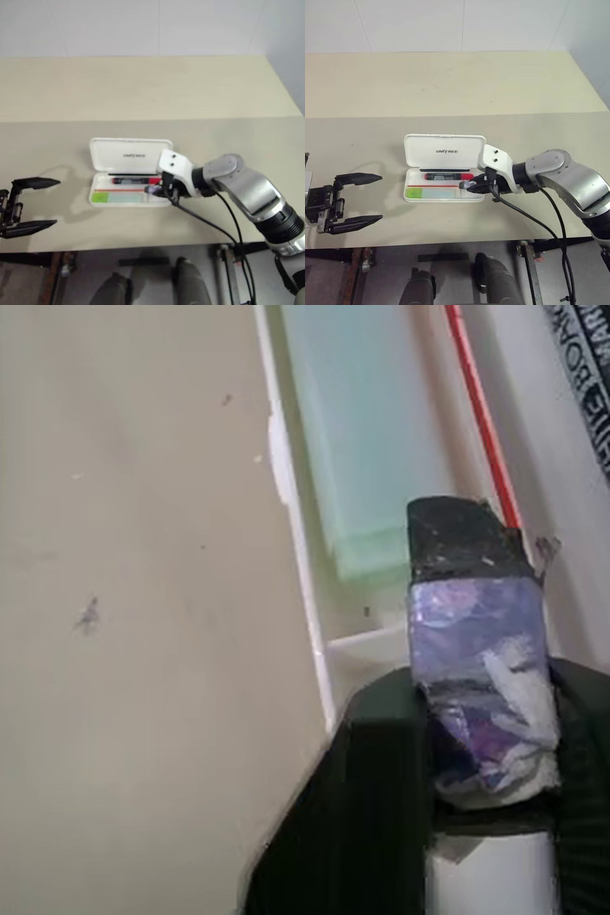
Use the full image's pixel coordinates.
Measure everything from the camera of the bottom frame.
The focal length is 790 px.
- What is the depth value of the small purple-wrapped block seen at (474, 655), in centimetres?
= 8.3
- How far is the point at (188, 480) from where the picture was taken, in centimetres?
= 17.6
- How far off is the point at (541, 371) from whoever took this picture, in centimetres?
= 16.3
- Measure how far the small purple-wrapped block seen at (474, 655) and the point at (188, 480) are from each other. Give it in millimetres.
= 108
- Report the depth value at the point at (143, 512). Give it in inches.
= 6.9
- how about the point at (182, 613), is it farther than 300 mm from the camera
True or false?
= False.
